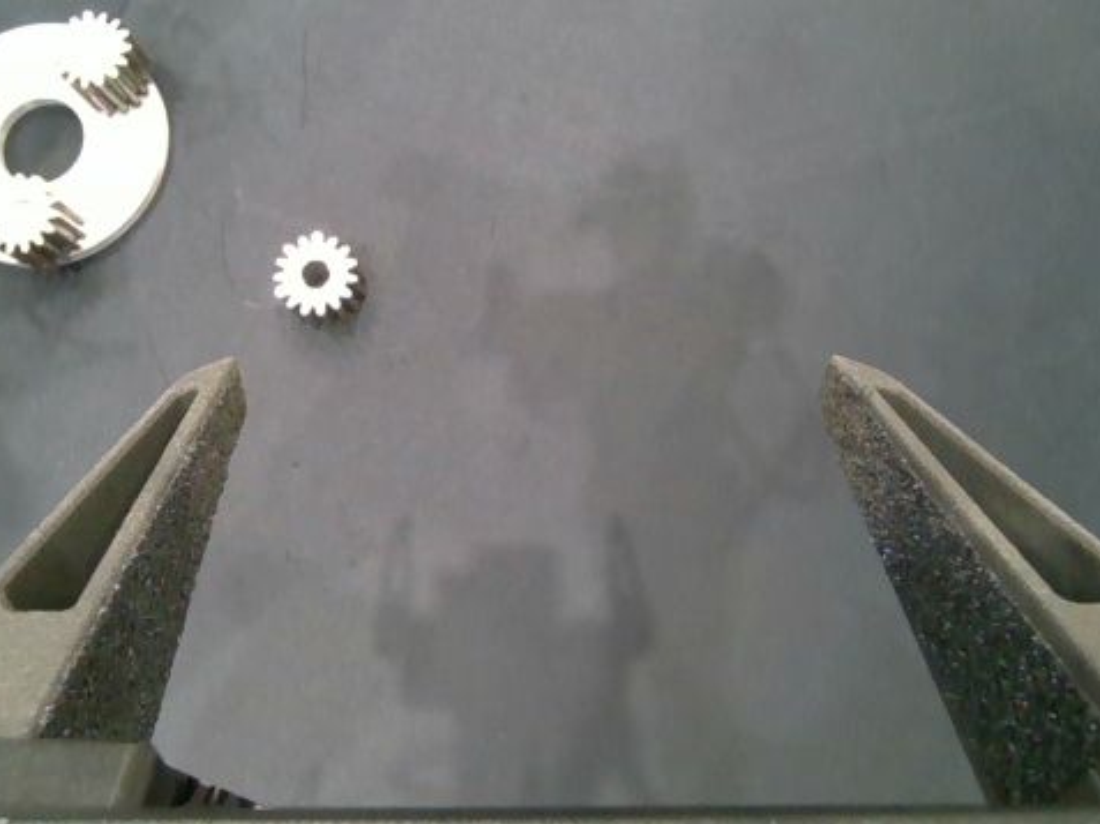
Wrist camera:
For my lab report, what is the width of the smaller gear near x=321, y=285? Roughly 4 centimeters
